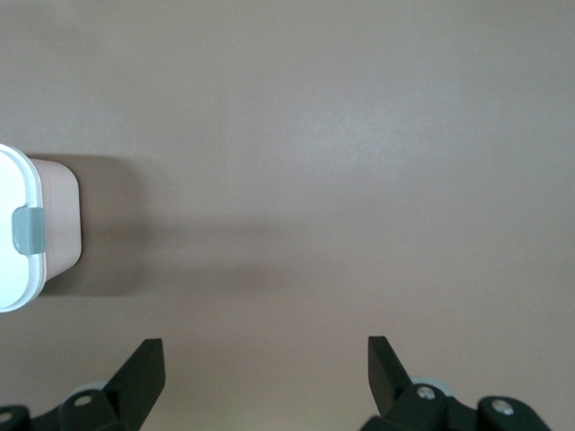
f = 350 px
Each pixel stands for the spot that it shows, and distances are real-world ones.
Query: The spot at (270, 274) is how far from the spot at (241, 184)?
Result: 6.7 in.
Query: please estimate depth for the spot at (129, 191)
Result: 24.4 in.
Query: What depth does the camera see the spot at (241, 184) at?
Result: 24.1 in.
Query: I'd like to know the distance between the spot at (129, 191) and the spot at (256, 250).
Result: 9.8 in.
